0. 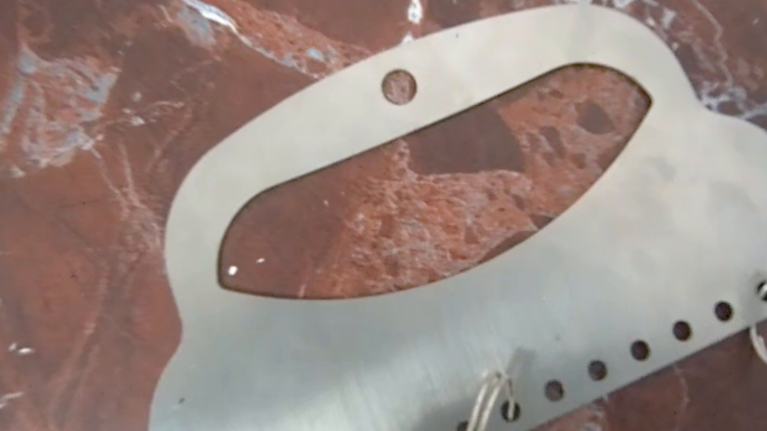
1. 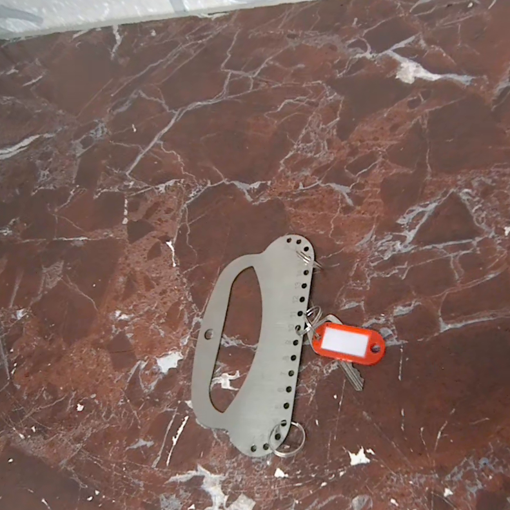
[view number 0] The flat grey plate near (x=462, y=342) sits 0.13 meters from the camera.
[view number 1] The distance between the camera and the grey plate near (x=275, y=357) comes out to 0.30 meters.
